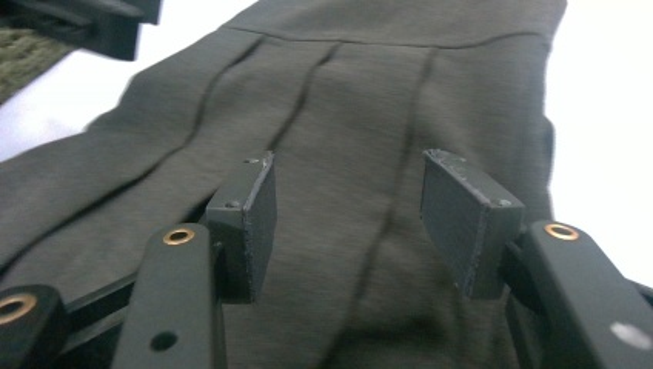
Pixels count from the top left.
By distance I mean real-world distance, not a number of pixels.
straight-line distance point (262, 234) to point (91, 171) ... 140 mm
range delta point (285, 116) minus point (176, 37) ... -119 mm
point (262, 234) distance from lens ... 88 mm
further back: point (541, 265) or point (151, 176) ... Point (151, 176)
